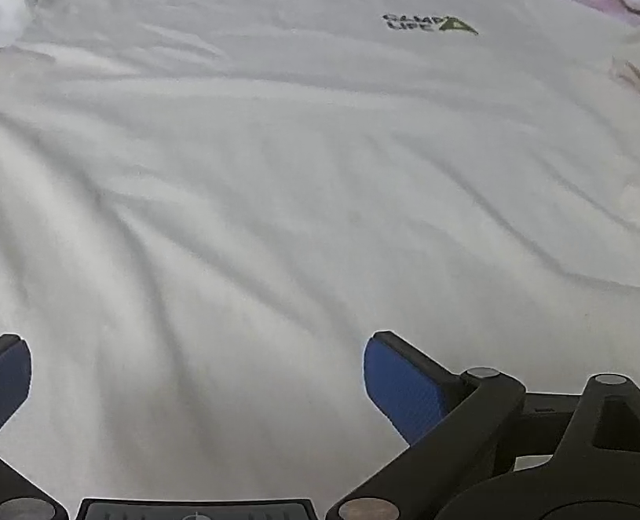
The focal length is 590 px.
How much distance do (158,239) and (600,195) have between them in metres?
0.241

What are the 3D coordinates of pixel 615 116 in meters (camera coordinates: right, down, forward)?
(0.210, -0.091, 0.364)

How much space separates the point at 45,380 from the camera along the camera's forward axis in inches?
7.61

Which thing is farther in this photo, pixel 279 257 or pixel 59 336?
pixel 279 257

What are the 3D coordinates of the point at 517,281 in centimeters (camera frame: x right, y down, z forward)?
(9.0, 1.1, 25.6)

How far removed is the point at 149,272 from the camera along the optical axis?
235 millimetres

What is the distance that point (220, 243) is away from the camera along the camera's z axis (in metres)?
0.251

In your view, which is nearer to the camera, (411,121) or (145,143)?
(145,143)

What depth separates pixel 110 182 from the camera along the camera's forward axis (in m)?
0.270

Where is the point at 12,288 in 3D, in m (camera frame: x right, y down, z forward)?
(-0.125, 0.014, 0.218)

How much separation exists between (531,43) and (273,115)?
0.836 ft

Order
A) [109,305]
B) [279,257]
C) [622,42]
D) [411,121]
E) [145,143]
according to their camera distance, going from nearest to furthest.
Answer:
[109,305]
[279,257]
[145,143]
[411,121]
[622,42]

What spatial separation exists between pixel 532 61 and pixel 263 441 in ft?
1.164

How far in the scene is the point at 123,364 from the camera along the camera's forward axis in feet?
0.670

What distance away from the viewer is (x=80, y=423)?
18.5 centimetres

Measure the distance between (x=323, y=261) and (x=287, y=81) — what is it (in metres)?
0.147

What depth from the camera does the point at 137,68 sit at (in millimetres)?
346

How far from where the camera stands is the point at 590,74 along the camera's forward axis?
394 mm

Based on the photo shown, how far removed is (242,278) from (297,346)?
0.039 m

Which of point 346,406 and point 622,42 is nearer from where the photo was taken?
point 346,406

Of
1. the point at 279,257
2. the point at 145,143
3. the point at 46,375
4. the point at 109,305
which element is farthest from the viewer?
the point at 145,143

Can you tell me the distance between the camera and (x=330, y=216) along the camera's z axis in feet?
0.890

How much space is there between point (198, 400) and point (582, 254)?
0.195 metres
